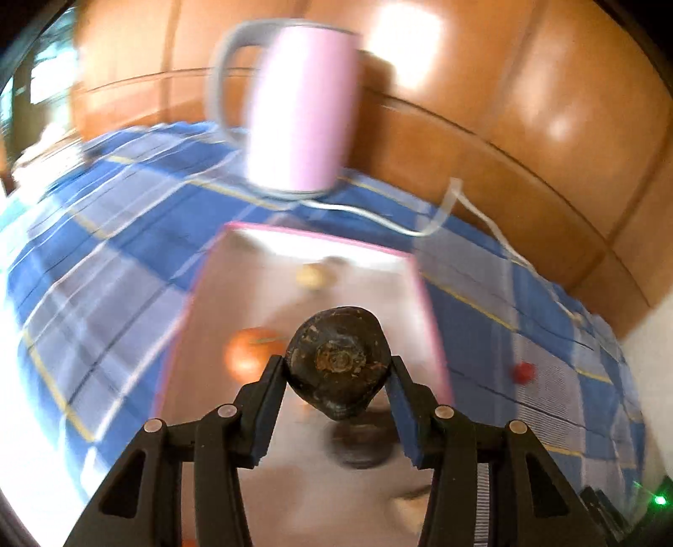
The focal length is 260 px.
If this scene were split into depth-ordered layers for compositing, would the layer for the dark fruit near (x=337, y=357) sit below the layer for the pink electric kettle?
no
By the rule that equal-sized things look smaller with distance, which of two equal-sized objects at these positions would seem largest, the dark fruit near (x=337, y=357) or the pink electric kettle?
the dark fruit
